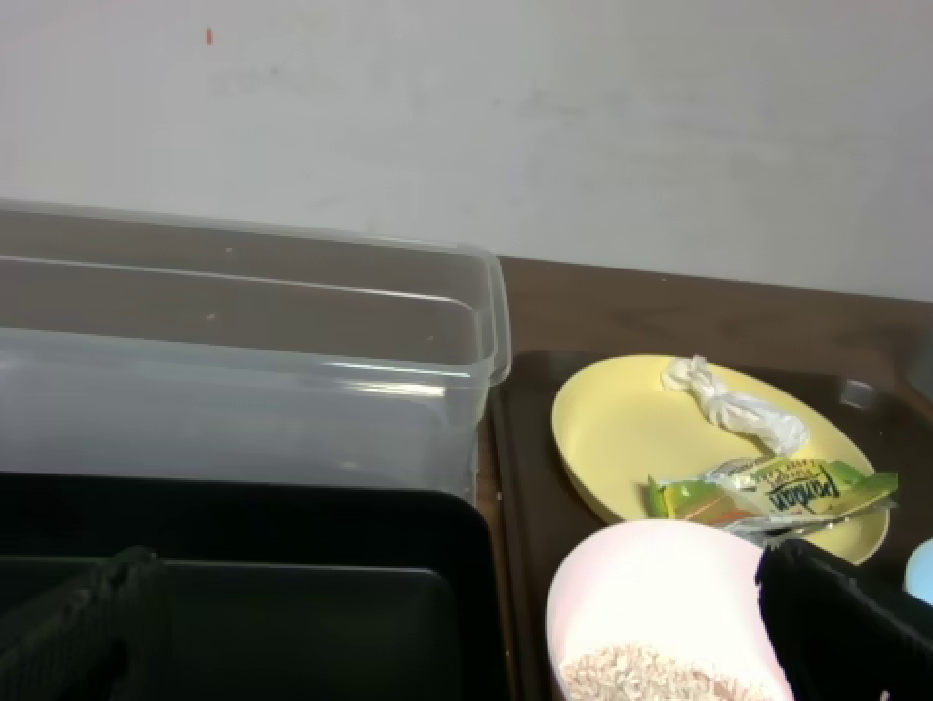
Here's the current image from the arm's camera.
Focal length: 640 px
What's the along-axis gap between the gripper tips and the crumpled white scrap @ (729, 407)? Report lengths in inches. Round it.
about 11 inches

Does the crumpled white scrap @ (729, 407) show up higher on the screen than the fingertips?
yes

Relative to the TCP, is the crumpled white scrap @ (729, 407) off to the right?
yes

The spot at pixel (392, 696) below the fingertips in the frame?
yes

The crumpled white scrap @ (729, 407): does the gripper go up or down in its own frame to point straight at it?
down

